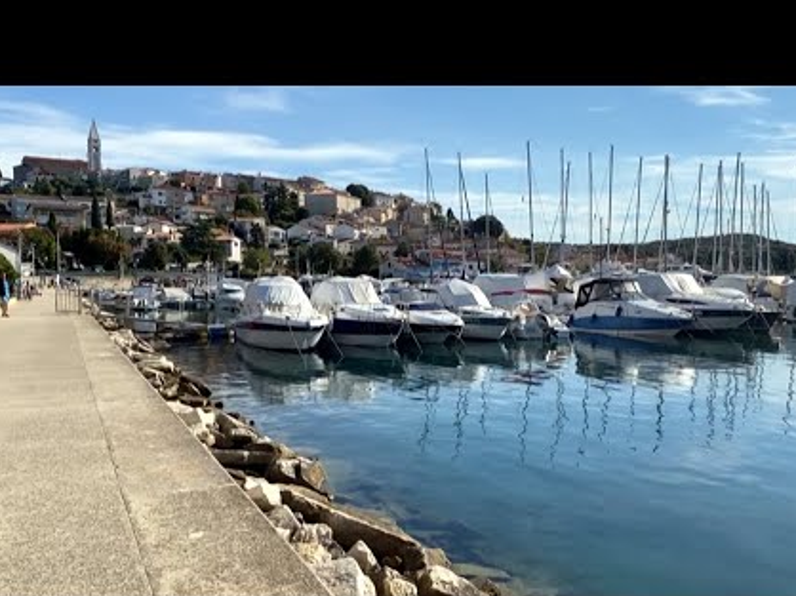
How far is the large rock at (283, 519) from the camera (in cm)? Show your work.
Opposite edges: (273, 508), (293, 532)
Physical span ~ 29.5 cm
Span in the image = sqrt((293 - 273)**2 + (532 - 508)**2) = 31 px
Focal length ~ 790 px
Depth = focal length * physical span / span in the image = 790 * 29.5 / 31 = 751.8 cm
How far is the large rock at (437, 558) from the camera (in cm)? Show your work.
Opposite edges: (424, 558), (449, 559)
Physical span ~ 27.3 cm
Span in the image = sqrt((449 - 424)**2 + (559 - 558)**2) = 25 px
Depth = focal length * physical span / span in the image = 790 * 27.3 / 25 = 862.7 cm
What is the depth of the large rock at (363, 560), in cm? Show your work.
Opposite edges: (353, 544), (378, 572)
Physical span ~ 33.7 cm
Span in the image = sqrt((378 - 353)**2 + (572 - 544)**2) = 38 px
Depth = focal length * physical span / span in the image = 790 * 33.7 / 38 = 700.6 cm
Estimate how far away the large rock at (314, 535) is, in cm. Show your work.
Opposite edges: (291, 535), (333, 539)
Physical span ~ 39.2 cm
Span in the image = sqrt((333 - 291)**2 + (539 - 535)**2) = 42 px
Depth = focal length * physical span / span in the image = 790 * 39.2 / 42 = 737.3 cm
